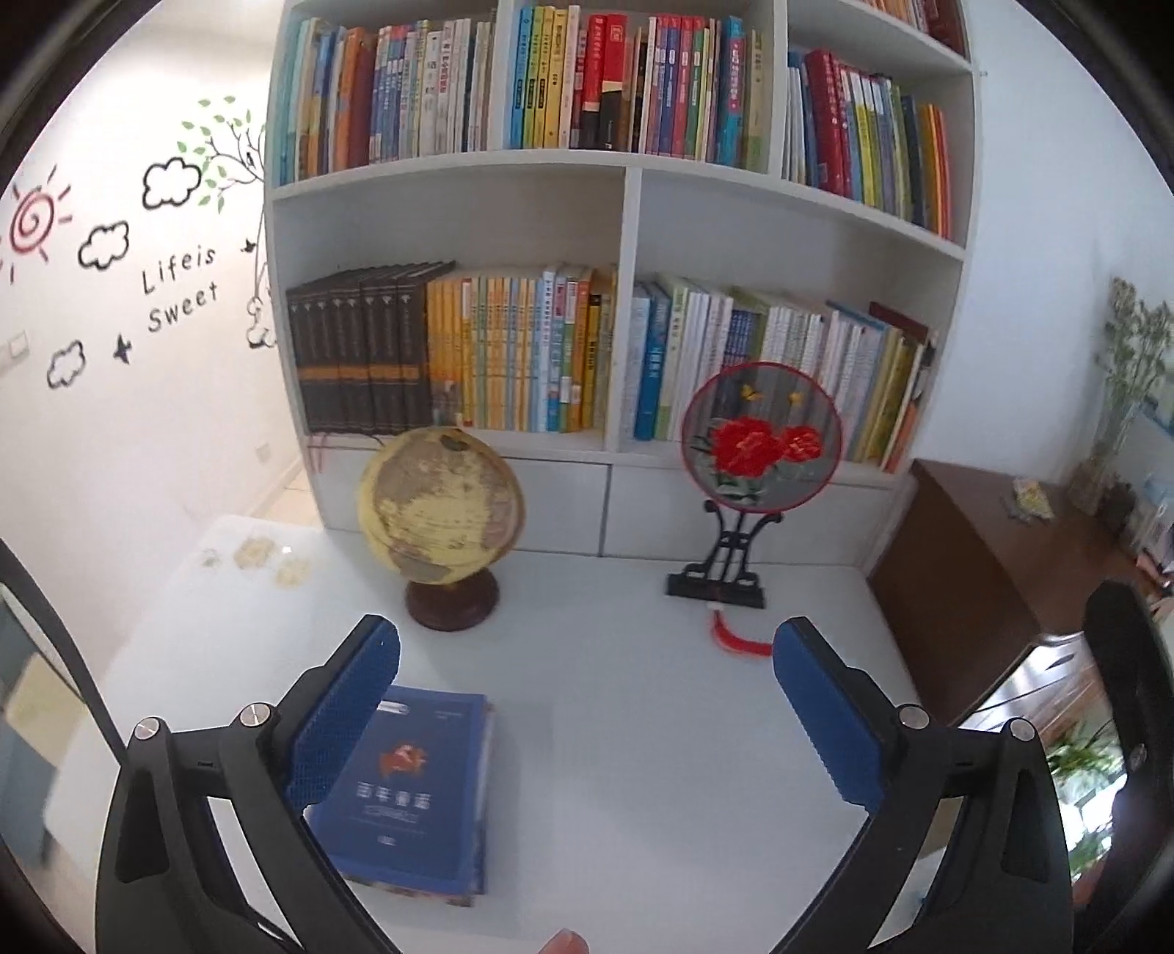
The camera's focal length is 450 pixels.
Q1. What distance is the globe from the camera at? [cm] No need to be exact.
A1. 44 centimeters

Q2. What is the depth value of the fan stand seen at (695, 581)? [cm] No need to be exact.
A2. 64 centimeters

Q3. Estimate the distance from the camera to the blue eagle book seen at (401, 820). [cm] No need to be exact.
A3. 30 centimeters

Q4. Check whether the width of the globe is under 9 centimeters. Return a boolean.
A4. false

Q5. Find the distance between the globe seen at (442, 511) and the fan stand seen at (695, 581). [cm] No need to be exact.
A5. 39 centimeters

